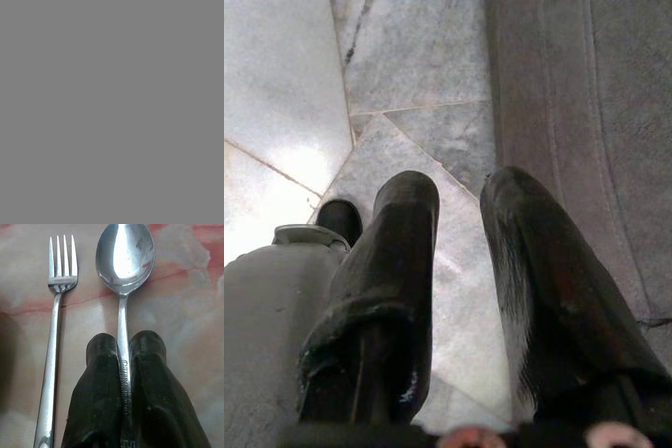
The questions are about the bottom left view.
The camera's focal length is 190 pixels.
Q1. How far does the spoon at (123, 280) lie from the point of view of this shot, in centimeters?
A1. Estimated at 12.9 centimeters.

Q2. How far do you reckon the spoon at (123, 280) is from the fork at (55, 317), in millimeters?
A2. Roughly 52 millimeters.

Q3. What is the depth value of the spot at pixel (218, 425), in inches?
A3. Roughly 3.6 inches from the viewpoint.

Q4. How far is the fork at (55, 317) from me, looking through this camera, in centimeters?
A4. It's roughly 12.5 centimeters from the lens.

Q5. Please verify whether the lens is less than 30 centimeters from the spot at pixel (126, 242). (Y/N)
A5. Y

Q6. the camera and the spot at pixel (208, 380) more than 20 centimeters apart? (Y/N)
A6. N

